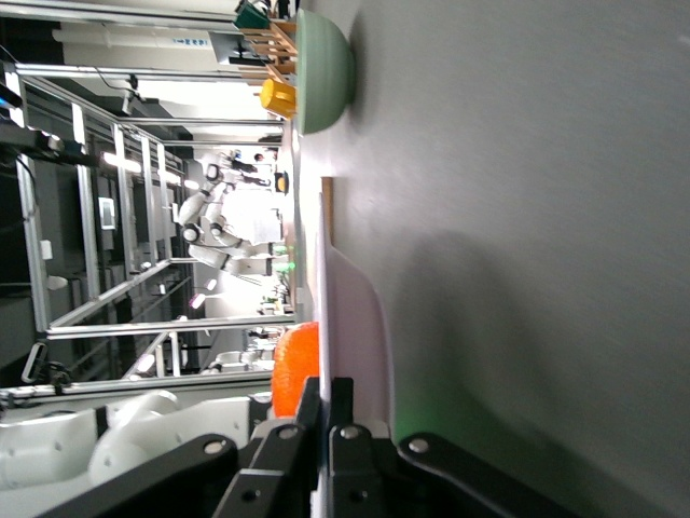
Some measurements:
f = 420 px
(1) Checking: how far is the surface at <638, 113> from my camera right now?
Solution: 0.102 m
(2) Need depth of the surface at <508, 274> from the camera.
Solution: 0.163 m
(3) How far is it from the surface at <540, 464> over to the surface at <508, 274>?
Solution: 0.069 m
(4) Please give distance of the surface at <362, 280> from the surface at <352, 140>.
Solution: 0.312 m
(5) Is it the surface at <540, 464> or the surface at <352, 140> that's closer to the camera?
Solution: the surface at <540, 464>
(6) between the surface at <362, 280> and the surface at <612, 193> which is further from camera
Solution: the surface at <362, 280>
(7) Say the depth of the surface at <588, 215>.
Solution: 0.120 m
